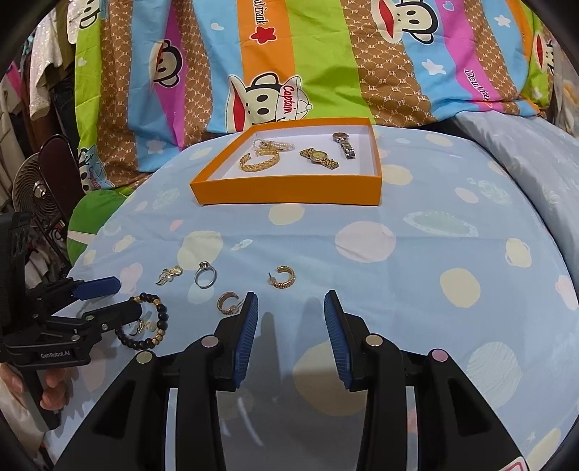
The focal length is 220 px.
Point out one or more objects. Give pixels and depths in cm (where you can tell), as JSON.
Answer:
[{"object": "box", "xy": [290, 188], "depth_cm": 21.0}, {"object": "hoop", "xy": [227, 303]}, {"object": "fan", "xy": [31, 188]}]

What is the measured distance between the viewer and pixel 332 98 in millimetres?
438

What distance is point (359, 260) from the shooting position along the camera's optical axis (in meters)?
0.162

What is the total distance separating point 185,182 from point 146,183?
0.137 m

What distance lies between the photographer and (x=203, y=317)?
15.2cm

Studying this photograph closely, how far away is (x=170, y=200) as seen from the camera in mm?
292

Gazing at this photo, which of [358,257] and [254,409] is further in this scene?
[358,257]

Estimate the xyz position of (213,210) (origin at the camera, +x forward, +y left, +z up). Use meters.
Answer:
(0.245, 0.088, 0.038)

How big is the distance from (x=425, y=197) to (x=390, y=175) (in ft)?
0.175

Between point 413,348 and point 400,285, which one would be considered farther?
point 400,285

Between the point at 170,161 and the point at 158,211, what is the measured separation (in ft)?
0.750

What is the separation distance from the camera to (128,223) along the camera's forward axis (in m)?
0.282

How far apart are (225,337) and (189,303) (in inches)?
3.90

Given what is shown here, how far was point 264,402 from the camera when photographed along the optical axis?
105 millimetres

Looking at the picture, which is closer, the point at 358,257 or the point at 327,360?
the point at 327,360

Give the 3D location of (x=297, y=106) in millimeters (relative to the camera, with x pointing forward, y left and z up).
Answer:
(460, -17, 325)

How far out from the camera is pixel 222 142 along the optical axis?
426mm

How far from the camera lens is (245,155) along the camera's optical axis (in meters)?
0.320
